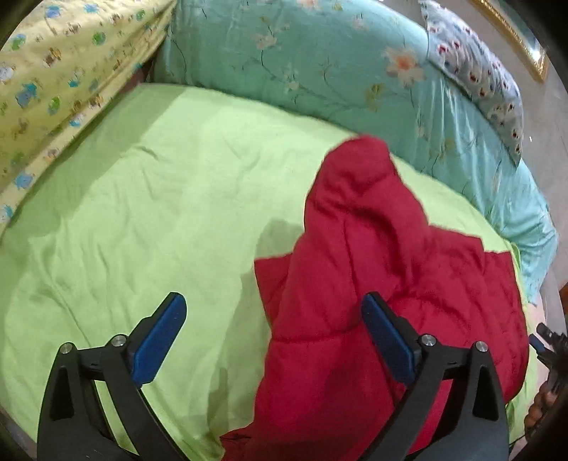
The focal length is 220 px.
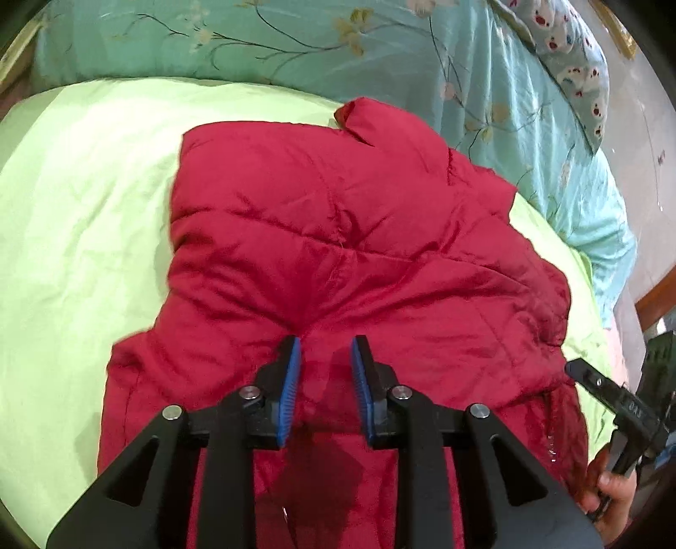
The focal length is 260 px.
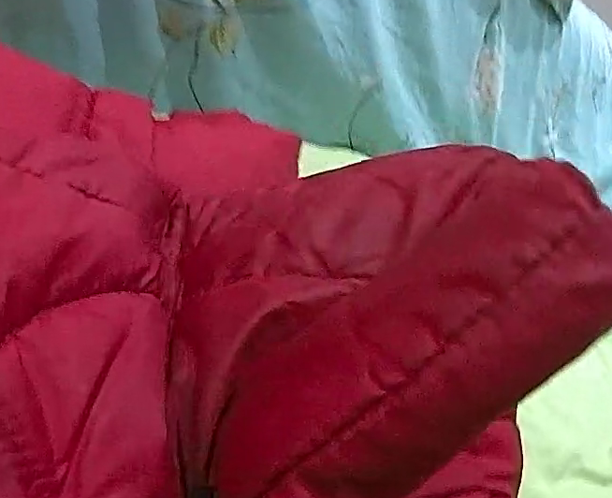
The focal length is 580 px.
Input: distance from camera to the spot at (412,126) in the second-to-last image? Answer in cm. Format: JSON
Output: {"answer_cm": 24.4}
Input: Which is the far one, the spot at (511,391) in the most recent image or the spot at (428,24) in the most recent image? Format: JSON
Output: {"answer": "spot at (428,24) in the most recent image"}
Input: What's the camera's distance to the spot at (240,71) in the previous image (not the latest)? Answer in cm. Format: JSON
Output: {"answer_cm": 24.0}
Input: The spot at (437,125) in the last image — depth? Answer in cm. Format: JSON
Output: {"answer_cm": 56.7}
